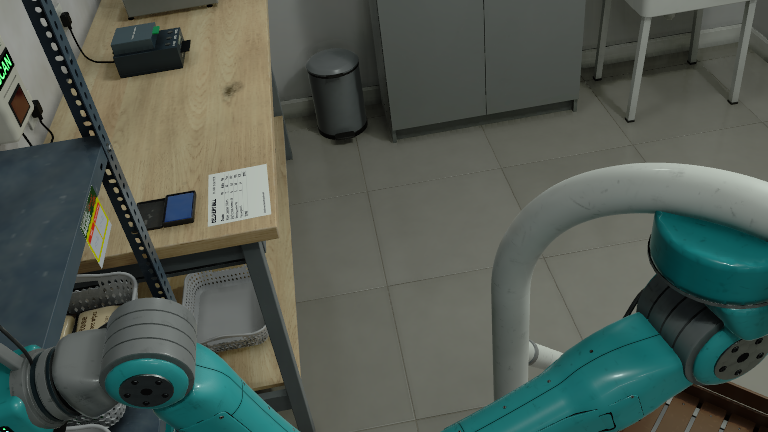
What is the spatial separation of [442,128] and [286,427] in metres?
2.860

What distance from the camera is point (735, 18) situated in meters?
3.785

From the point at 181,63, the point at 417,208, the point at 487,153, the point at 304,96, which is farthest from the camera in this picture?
the point at 304,96

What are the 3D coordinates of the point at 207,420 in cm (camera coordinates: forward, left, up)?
(64.3, 15.6, -18.0)

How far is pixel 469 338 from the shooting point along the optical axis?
2502 mm

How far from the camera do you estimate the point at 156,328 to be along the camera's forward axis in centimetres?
59.2

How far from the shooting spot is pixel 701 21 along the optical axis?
11.766 feet

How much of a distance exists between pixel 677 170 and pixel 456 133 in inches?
107.95

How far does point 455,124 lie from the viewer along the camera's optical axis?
3490 millimetres

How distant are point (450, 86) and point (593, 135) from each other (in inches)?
27.44

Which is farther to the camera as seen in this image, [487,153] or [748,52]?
[748,52]

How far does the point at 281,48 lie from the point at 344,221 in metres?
1.009

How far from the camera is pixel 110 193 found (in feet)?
4.329

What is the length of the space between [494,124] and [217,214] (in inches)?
81.40

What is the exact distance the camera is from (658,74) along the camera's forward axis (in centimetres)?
369.5

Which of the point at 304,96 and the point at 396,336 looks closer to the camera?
the point at 396,336

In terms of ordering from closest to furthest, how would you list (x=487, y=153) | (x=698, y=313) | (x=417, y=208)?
(x=698, y=313) < (x=417, y=208) < (x=487, y=153)

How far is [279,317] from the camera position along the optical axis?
1.902 metres

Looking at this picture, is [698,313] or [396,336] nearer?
[698,313]

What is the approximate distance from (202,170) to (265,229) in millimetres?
319

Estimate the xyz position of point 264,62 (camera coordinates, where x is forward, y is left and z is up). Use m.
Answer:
(2.289, 0.375, 0.482)

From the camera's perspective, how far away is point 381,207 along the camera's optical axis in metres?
3.109

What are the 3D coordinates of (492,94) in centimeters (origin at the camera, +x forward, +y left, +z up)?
(336.3, -50.1, 56.1)
